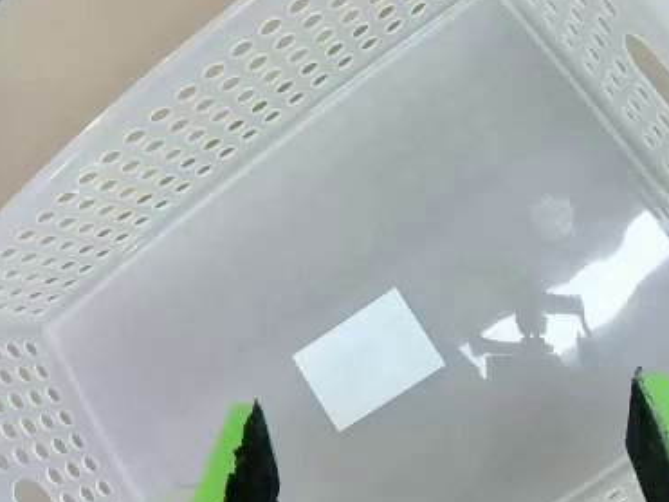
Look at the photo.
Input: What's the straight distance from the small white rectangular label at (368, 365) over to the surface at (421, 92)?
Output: 0.108 m.
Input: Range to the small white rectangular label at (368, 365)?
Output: 0.250 m.
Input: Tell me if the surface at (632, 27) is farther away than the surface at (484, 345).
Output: No.
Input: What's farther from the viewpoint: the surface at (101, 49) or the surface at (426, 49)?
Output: The surface at (101, 49).
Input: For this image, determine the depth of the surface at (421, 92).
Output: 0.250 m.
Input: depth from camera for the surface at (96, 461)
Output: 0.276 m.
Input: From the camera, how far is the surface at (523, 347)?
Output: 0.233 m.
